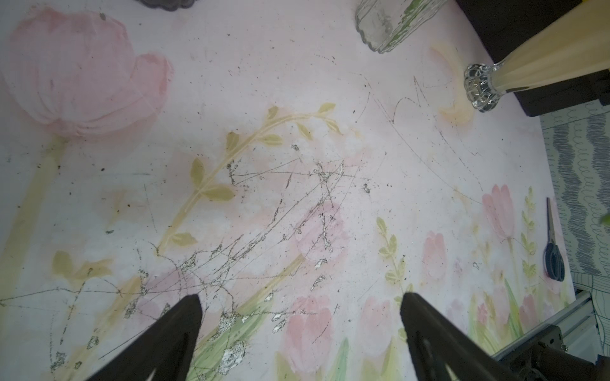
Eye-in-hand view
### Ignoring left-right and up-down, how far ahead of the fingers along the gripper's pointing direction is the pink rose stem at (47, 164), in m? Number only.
0.092

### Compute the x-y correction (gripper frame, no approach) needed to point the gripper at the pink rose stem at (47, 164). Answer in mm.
196 left and 27 up

